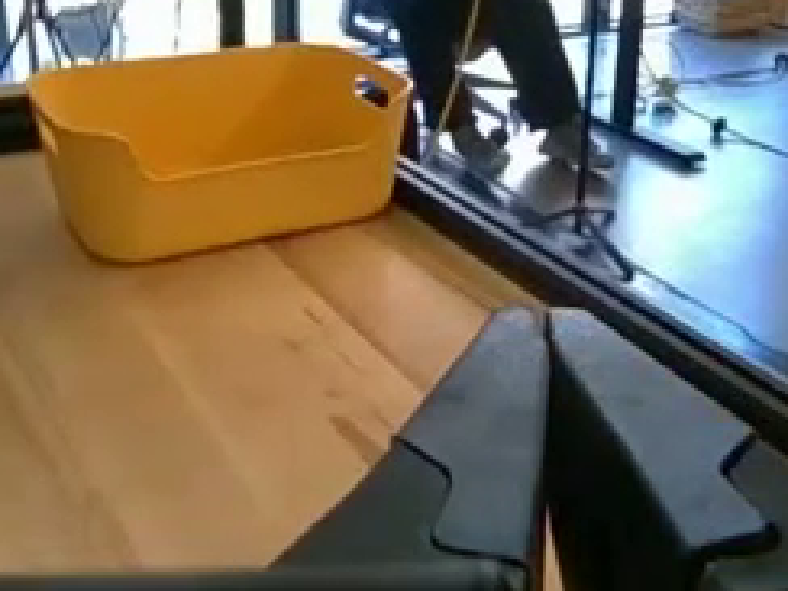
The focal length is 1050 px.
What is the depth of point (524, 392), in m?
0.082
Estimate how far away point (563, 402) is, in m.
0.085
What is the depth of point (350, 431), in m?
0.420
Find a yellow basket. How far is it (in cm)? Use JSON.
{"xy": [176, 124], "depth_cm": 66.5}
